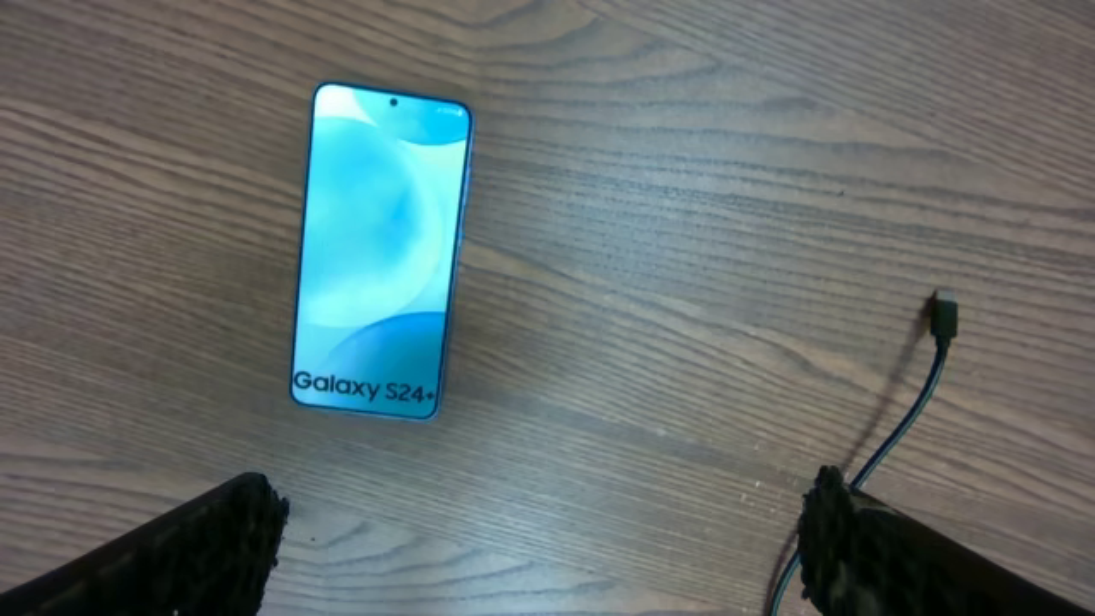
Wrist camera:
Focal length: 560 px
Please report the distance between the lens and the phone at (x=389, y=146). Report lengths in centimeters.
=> About 25.9 cm.
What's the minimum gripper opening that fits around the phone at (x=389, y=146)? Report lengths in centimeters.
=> About 7.4 cm.
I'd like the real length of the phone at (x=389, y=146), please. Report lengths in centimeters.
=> About 15.6 cm.
